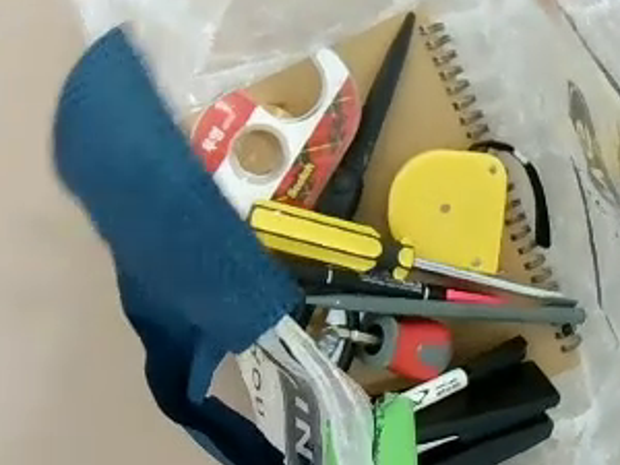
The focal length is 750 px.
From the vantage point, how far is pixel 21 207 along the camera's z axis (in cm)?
38.5

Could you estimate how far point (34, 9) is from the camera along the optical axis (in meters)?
0.39

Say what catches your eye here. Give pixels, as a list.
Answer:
- tan spiral notebook [430, 104]
- red-and-white tape dispenser [277, 133]
- yellow tape measure [453, 207]

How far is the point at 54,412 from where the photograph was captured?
14.87 inches

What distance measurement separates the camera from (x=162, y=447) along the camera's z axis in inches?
15.13

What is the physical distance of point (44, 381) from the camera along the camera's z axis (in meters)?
0.38
